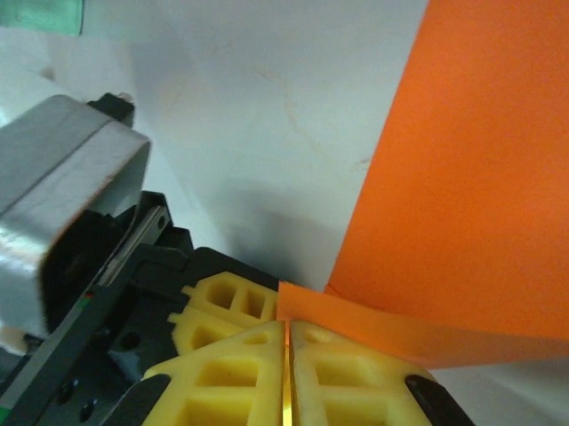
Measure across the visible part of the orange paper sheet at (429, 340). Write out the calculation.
Actual size ≈ 5.9 cm
Edge pixels: (278, 309), (525, 360)
Size in the image = √((525 - 278)² + (360 - 309)²) = 252 px
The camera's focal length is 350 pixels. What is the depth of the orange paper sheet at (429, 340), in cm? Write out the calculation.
Depth = focal length · actual size / size in the image = 350 · 5.9 / 252 = 8.2 cm
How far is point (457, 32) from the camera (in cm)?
8.1
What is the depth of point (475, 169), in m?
0.083
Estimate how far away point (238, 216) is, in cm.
18.2
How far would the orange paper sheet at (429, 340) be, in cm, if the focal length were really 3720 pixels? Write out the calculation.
Depth = focal length · actual size / size in the image = 3720 · 5.9 / 252 = 87.1 cm
